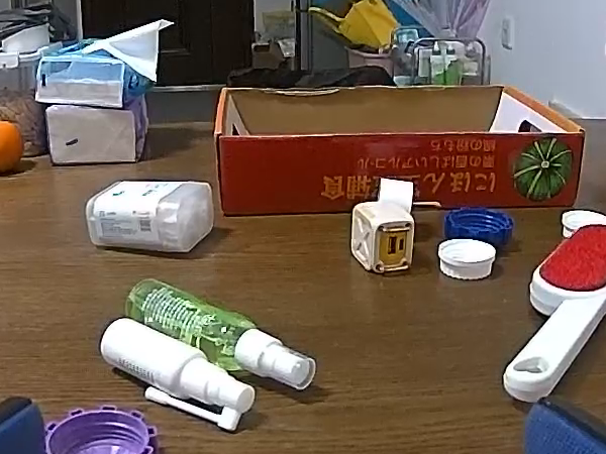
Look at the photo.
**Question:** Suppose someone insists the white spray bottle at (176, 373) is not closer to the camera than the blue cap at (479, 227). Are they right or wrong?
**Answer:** wrong

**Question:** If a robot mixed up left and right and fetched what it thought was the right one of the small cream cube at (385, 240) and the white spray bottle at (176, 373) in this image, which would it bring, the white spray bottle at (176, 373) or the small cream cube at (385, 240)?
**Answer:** the white spray bottle

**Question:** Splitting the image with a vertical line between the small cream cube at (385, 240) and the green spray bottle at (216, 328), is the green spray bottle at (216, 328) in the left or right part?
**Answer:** left

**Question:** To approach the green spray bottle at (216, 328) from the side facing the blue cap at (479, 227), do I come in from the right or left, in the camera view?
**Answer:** right

